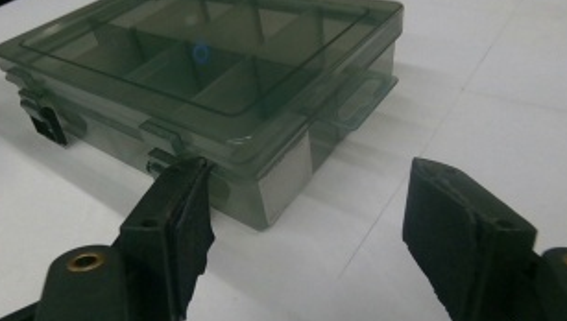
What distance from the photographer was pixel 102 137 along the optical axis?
0.21 m

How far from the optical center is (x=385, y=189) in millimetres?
178

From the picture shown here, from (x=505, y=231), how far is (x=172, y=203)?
0.06 meters

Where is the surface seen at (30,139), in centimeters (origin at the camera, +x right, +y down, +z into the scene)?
(-15.7, -1.3, 24.6)

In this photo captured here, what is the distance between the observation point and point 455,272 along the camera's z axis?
8.3 centimetres

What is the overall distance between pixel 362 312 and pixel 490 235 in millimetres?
76

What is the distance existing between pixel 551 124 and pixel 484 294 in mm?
156

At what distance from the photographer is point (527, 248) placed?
0.07 metres

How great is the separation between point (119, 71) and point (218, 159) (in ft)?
0.45

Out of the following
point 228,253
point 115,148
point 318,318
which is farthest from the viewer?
point 115,148

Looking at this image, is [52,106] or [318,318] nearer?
[318,318]

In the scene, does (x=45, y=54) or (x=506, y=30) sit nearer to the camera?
(x=45, y=54)

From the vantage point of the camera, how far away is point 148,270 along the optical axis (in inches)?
2.84

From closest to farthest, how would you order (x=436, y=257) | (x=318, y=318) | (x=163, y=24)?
(x=436, y=257) < (x=318, y=318) < (x=163, y=24)

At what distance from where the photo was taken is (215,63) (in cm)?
21.8

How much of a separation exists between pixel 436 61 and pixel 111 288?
237 mm

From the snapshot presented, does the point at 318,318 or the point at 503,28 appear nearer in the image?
the point at 318,318

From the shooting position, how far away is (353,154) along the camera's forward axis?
0.20 metres

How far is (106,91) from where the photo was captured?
176 millimetres

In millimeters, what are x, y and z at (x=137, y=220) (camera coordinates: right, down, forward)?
(-27, 11, 74)

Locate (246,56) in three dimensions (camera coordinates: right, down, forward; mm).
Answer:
(-18, -51, 200)

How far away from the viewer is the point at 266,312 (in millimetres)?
142

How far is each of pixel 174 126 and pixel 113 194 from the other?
0.07 metres
